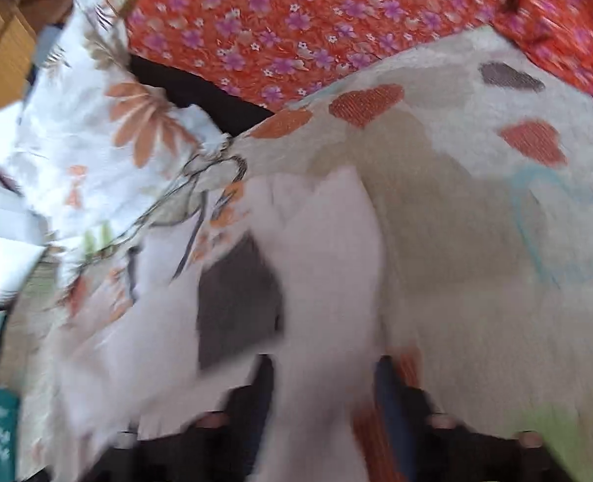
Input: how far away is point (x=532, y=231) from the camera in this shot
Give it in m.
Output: 0.147
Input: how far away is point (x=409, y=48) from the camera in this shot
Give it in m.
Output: 0.366
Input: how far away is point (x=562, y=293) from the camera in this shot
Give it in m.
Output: 0.118
